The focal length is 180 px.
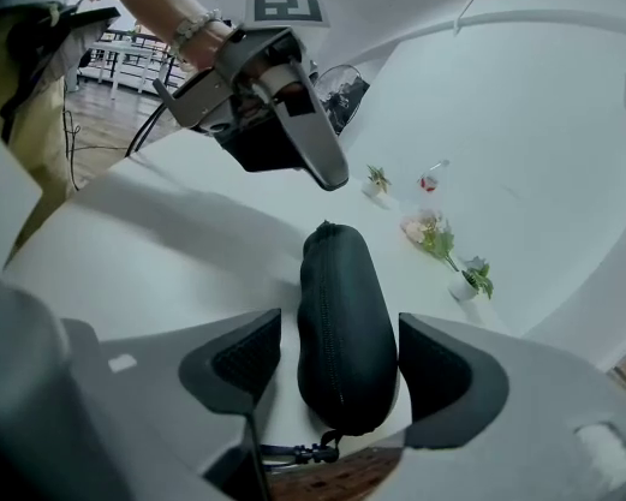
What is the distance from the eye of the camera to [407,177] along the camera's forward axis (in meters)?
0.872

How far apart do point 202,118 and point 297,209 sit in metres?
0.178

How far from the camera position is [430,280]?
0.300 meters

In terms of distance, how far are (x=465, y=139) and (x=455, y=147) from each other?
0.058 meters

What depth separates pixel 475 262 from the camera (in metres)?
0.274

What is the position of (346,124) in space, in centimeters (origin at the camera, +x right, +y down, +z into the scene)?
(37.3, -152.2, 183.5)

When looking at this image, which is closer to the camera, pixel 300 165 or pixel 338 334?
pixel 338 334

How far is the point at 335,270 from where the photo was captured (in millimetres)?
116

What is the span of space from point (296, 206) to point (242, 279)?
159 millimetres

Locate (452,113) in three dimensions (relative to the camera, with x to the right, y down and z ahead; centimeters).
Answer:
(72.4, -71.5, 61.3)

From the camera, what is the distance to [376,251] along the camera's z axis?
0.288m

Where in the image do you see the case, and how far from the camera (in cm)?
(344,334), 9.7 cm

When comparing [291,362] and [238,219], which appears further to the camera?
[238,219]

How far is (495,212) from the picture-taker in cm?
44.0

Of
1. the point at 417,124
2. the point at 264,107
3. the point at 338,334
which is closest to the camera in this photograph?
the point at 338,334

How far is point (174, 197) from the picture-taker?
179 mm

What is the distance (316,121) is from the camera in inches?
4.26

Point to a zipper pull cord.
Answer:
[296, 451]

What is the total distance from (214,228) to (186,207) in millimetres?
44
